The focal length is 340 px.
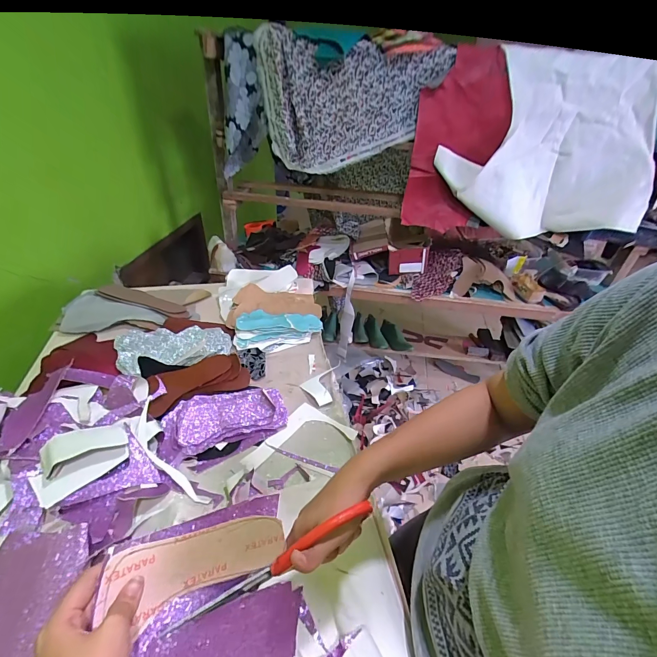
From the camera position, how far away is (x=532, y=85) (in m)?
0.958

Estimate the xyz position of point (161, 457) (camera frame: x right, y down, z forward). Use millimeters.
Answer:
(-271, 209, 556)

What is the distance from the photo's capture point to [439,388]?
1.722 metres

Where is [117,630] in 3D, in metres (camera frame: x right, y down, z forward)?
(-0.152, 0.218, 0.246)

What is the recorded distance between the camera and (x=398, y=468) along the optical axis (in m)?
0.369

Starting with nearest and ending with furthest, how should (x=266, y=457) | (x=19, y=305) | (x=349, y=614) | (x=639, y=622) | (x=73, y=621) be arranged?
(x=639, y=622), (x=73, y=621), (x=349, y=614), (x=266, y=457), (x=19, y=305)

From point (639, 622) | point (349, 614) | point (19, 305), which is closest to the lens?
point (639, 622)

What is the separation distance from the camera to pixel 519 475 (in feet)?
0.858

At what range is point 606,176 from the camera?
1.079 m

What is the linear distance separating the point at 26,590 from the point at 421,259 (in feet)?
4.192

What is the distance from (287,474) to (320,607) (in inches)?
7.07

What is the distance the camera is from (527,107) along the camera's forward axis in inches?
39.25

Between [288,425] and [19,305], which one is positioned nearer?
[288,425]

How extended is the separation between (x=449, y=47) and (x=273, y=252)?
0.844 meters

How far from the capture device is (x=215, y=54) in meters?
1.088

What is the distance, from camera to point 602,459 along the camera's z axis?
20.5 cm

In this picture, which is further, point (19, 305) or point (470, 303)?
point (470, 303)

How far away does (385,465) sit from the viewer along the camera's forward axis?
364 mm

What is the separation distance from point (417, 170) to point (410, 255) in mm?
289

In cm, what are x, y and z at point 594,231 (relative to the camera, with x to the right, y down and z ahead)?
(86.6, -31.7, 111.2)

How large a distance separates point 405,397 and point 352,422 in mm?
304

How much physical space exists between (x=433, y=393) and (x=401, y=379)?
176 millimetres

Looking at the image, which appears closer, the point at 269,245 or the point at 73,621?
the point at 73,621
